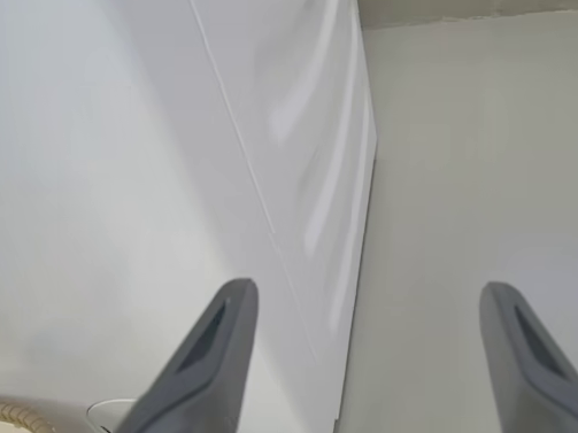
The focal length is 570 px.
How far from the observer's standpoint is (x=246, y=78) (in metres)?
0.242

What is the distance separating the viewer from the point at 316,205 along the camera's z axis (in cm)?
36.1

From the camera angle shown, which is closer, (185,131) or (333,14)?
(185,131)

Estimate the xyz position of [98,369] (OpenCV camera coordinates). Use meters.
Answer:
(-0.099, 0.080, 0.310)

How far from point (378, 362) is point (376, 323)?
3.5 cm

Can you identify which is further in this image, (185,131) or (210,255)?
(210,255)

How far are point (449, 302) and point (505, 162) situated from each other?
0.176 m

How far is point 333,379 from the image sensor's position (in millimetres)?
391

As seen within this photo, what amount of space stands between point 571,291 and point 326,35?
10.87 inches

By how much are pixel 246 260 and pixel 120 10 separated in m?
0.117

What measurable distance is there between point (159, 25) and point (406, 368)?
1.084ft

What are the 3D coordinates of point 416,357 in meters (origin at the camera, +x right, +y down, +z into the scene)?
(0.099, 0.109, 0.428)

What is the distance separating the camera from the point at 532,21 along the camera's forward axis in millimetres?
703

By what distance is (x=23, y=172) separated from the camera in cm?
20.7

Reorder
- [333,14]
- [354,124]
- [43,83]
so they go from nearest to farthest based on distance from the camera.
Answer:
1. [43,83]
2. [333,14]
3. [354,124]

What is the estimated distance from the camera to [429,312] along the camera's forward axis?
452 mm

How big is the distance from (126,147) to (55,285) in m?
0.099

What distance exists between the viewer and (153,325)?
0.879 ft

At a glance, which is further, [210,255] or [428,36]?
[428,36]

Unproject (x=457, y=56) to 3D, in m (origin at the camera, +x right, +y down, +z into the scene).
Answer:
(0.213, -0.201, 0.689)

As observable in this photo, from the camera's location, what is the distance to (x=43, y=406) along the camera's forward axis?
0.361 metres

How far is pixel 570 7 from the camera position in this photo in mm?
699

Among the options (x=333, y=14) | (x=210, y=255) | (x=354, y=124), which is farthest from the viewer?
(x=354, y=124)
